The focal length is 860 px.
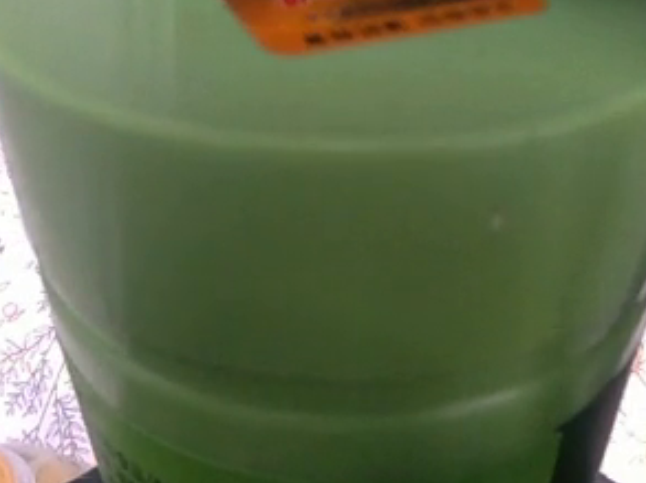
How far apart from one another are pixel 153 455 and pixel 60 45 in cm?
2.9

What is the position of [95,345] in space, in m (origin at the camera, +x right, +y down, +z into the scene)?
(-0.015, 0.007, 0.056)

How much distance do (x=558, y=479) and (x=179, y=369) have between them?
0.034 m

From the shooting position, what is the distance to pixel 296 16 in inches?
1.94

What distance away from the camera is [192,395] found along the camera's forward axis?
5.5cm

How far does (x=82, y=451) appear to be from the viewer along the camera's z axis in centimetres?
41.5

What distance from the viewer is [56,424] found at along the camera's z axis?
422 millimetres

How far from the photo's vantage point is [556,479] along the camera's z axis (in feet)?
0.224

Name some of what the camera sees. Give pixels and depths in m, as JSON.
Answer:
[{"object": "green bottle", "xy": [347, 336], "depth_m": 0.049}]

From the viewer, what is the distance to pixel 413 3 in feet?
0.166

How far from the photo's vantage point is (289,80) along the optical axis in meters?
0.045

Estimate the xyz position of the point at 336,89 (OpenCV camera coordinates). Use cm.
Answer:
(0.1, -0.8, 4.4)

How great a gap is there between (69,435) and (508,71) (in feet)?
1.345

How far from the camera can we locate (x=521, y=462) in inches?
2.47
